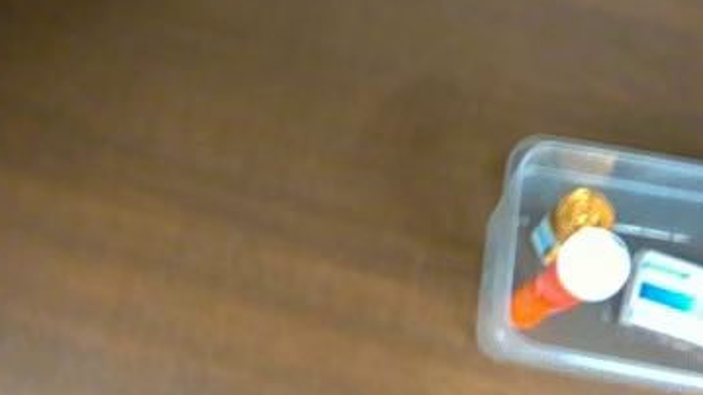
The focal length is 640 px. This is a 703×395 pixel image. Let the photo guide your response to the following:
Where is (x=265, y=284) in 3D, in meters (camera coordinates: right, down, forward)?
(-0.060, 0.062, 0.445)

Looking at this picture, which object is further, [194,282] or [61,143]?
[61,143]

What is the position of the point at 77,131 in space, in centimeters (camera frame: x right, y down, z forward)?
(-20.6, -4.9, 48.1)

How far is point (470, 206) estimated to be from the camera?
1.552 feet

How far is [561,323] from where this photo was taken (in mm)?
443

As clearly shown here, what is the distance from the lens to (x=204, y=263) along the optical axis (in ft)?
1.471

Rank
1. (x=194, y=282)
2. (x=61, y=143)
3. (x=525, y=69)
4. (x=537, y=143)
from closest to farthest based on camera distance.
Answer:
(x=537, y=143) < (x=194, y=282) < (x=61, y=143) < (x=525, y=69)

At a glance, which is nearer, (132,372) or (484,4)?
(132,372)

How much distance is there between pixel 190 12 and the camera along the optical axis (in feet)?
1.715

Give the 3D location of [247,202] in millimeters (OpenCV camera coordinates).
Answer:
(-76, 4, 466)

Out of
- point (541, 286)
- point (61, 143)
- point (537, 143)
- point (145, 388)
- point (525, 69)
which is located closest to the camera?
point (541, 286)

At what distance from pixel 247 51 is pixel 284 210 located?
137 millimetres

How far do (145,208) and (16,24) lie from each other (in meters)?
0.194

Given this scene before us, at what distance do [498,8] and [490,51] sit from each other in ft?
0.140

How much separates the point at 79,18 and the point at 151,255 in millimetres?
211

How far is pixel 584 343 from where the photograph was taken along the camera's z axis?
438 millimetres

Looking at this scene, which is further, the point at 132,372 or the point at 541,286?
the point at 132,372

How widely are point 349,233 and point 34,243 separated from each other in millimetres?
224

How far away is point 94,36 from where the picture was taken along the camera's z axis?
1.677 ft

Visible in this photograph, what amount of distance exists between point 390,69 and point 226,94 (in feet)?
0.428

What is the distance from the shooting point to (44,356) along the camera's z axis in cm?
42.0

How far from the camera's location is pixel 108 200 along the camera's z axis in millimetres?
462

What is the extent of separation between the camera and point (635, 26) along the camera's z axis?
0.537m
